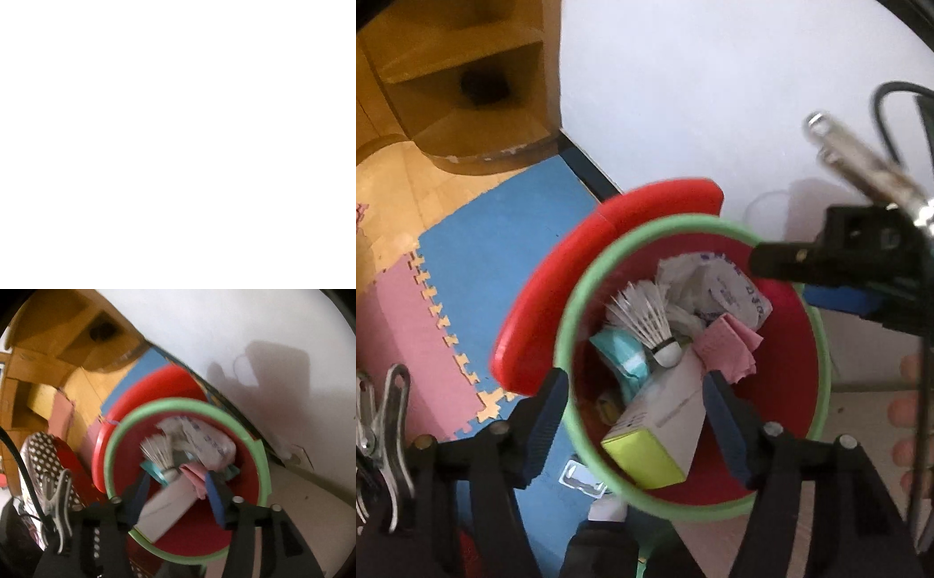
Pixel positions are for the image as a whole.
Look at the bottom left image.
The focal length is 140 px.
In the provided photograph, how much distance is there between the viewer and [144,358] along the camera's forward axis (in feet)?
2.286

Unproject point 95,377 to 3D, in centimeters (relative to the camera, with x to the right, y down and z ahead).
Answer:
(-63.8, -46.6, 83.2)

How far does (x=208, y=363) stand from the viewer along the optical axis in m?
0.335

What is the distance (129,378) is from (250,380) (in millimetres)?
710

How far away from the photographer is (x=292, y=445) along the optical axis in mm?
257

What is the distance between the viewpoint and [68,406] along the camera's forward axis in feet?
3.096

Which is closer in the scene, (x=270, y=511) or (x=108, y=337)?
(x=270, y=511)

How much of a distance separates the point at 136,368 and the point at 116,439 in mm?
695

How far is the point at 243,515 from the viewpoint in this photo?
0.064 metres

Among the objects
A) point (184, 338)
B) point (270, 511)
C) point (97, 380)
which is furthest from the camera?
point (97, 380)

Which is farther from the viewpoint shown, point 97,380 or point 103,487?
point 97,380

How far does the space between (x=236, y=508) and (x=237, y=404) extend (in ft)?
1.450

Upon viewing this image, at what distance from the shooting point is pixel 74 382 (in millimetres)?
929

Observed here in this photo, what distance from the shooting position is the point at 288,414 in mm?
190

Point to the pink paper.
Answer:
(193, 475)

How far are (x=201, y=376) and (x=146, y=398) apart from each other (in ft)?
1.353

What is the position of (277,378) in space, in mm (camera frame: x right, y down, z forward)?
(148, -90, 152)

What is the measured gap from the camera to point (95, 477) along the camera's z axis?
21.9 centimetres

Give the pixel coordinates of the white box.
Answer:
(164, 511)
